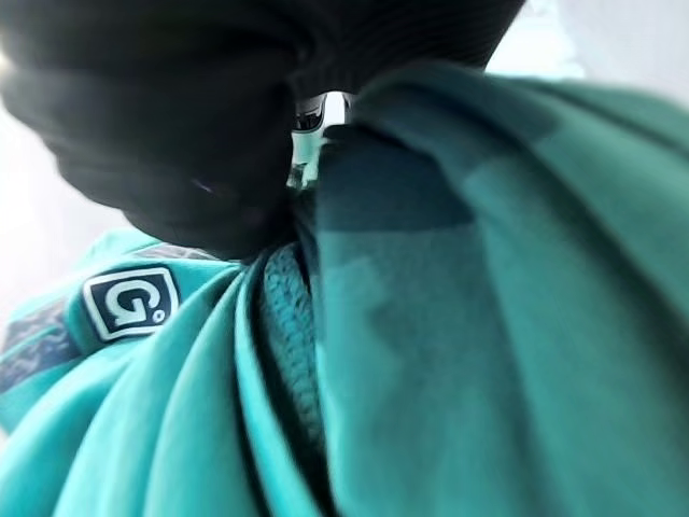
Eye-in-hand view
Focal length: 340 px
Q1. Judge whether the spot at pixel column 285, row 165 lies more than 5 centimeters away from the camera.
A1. yes

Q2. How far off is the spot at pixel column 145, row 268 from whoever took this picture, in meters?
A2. Approximately 0.102 meters.

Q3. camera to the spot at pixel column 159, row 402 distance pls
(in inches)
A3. Around 2.3 inches.

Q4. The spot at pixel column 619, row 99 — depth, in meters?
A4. I'd say 0.073 meters.

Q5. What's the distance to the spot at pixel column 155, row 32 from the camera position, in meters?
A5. The depth is 0.042 meters.

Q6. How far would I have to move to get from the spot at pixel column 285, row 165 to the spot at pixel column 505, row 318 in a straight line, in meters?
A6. 0.055 meters or so.

